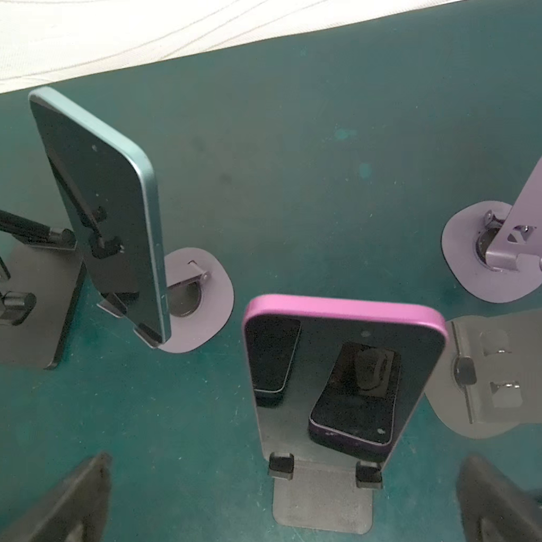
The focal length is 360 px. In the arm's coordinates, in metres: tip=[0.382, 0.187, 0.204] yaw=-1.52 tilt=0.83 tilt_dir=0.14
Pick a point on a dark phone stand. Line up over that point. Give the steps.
Dark phone stand: pixel (23, 305)
Where the gripper would land: (299, 443)
Gap right in the image ≈ -0.200 m
Gap up in the image ≈ 0.085 m
Image right, in the arm's axes = (cos(yaw), sin(yaw)) = (cos(-1.52), sin(-1.52)) = (0.051, -0.999)
Image up, in the arm's axes = (-sin(yaw), cos(yaw)) = (0.999, 0.051)
Move = gap right × image right + gap up × image up = -0.200 × (0.051, -0.999) + 0.085 × (0.999, 0.051) = (0.075, 0.204) m
Target = tip + move = (0.382, 0.187) + (0.075, 0.204) = (0.457, 0.391) m
Length of the move = √(0.075² + 0.204²) = 0.217 m
Lined up to begin with (within 0.02 m)? 0.217 ≥ 0.02, so no
